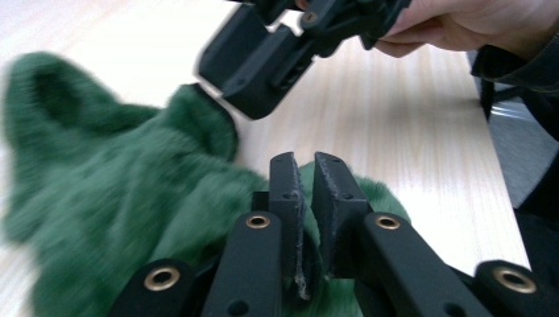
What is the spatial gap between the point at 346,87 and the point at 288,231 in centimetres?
22.8

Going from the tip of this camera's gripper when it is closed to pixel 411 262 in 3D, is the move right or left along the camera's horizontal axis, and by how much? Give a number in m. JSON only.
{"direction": "right", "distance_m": 0.017}

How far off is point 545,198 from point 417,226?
11.13 inches

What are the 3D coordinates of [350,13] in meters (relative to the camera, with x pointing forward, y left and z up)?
(0.119, -0.029, 0.060)

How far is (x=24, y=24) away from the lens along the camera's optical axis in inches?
12.40

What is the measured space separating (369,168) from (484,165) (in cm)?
9.5

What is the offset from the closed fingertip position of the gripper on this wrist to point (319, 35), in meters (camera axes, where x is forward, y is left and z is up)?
(0.005, -0.007, 0.059)

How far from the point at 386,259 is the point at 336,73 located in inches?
10.17

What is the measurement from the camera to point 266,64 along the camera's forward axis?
11.6 centimetres

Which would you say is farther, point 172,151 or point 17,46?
point 17,46

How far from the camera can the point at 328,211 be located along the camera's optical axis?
0.081 metres

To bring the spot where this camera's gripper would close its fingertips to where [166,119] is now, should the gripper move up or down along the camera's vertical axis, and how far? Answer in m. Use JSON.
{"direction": "up", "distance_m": 0.031}

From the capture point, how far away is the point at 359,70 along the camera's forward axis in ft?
0.965

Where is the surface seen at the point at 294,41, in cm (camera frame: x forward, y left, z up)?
(11.7, -0.6, 4.8)

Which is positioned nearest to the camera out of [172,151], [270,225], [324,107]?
[270,225]

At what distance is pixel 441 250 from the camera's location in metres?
0.186

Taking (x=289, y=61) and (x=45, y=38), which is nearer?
(x=289, y=61)

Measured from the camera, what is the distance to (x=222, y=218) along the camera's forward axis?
13.3 cm

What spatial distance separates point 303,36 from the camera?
12.0cm

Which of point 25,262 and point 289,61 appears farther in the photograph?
point 25,262

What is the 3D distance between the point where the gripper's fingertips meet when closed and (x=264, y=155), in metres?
0.115

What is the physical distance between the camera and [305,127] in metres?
0.247

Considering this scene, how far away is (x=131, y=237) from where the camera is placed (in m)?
0.130

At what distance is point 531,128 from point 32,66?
5.547ft

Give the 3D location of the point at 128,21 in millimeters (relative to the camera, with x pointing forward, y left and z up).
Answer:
(329, 175, 158)

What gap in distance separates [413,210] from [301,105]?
12.9 centimetres

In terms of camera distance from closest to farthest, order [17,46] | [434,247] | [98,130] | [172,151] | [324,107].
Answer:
[172,151] → [434,247] → [98,130] → [324,107] → [17,46]
